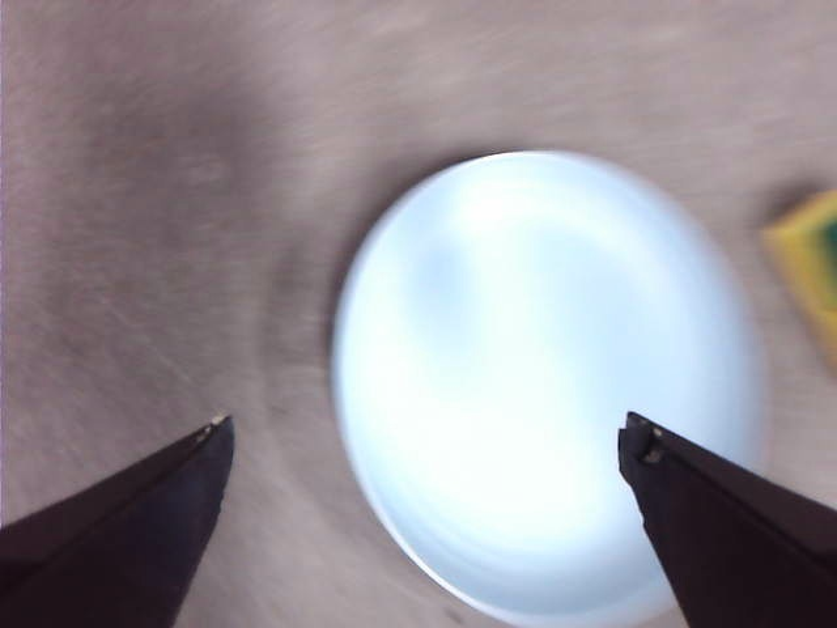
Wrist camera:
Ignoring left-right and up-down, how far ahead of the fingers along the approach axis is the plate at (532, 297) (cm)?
16.1 centimetres
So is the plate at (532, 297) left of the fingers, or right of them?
right
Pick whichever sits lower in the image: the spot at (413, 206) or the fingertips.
the fingertips
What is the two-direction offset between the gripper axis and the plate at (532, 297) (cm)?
right 5.1 centimetres, down 2.2 centimetres
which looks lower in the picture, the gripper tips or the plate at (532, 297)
the gripper tips
